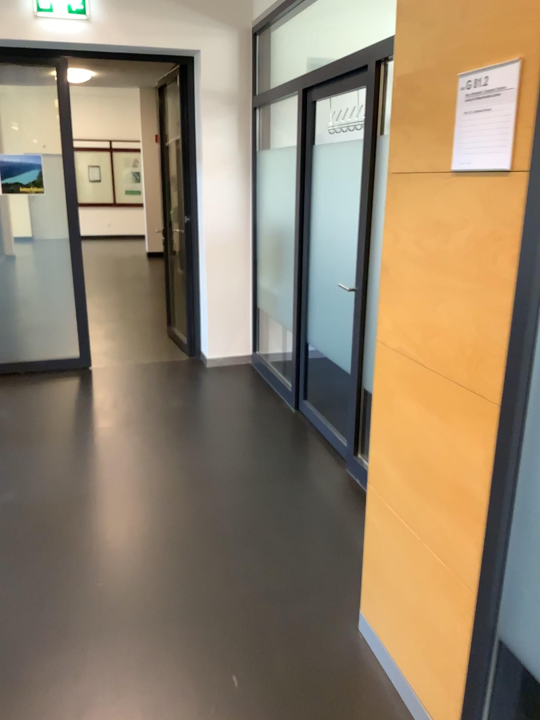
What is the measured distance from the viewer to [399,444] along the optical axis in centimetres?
178

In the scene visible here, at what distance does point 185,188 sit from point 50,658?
12.2 feet

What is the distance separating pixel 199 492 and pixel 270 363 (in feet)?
6.53

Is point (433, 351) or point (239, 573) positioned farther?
point (239, 573)

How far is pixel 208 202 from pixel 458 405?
148 inches

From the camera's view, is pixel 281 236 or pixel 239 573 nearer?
pixel 239 573

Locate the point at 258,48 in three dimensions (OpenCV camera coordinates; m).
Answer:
(-0.08, -2.35, 4.66)

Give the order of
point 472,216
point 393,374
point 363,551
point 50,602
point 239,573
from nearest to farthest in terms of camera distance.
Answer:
point 472,216, point 393,374, point 363,551, point 50,602, point 239,573

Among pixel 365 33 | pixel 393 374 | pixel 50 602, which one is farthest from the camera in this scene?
pixel 365 33

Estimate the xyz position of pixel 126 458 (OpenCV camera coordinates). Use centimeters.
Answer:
(-82, 61, 346)

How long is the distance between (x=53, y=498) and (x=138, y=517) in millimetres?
494

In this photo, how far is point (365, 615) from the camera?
212cm

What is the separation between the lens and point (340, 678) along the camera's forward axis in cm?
197

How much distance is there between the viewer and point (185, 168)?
4859 mm

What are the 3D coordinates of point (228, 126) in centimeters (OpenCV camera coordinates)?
(-32, -176, 471)

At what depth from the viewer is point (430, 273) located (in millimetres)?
1560

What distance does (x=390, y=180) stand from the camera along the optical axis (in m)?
1.69

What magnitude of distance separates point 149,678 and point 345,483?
1.52 m

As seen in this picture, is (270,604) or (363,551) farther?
(270,604)

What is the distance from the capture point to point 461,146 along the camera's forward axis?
1.37 meters

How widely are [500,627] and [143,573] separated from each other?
1497 millimetres

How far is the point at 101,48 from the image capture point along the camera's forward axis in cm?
428

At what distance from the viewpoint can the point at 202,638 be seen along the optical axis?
212 cm
